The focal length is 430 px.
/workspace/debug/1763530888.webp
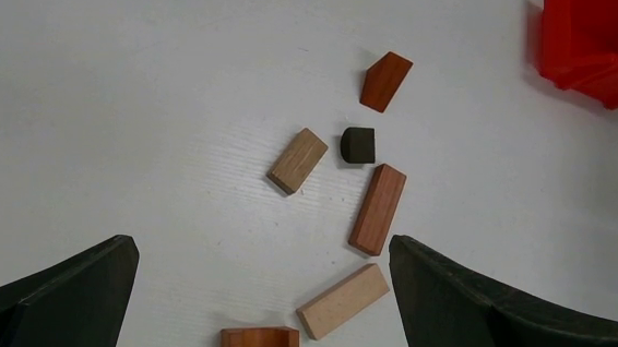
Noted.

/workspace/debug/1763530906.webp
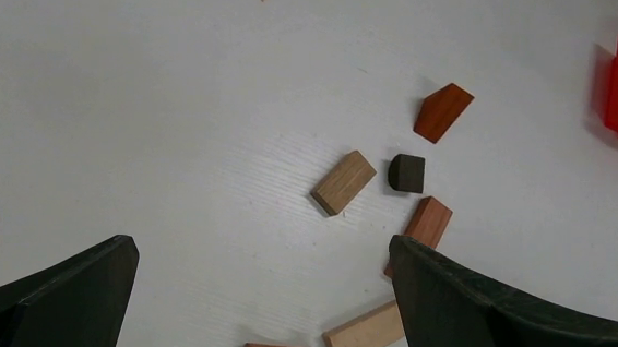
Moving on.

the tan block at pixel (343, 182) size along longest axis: 62mm
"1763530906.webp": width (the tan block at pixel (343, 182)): 32mm
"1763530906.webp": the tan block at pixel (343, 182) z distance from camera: 387mm
